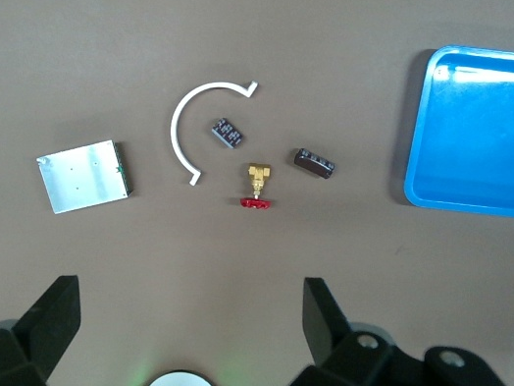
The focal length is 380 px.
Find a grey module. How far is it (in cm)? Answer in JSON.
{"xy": [224, 130], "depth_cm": 62.3}
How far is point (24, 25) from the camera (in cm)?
62.4
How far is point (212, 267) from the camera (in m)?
0.686
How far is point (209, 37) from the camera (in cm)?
62.4
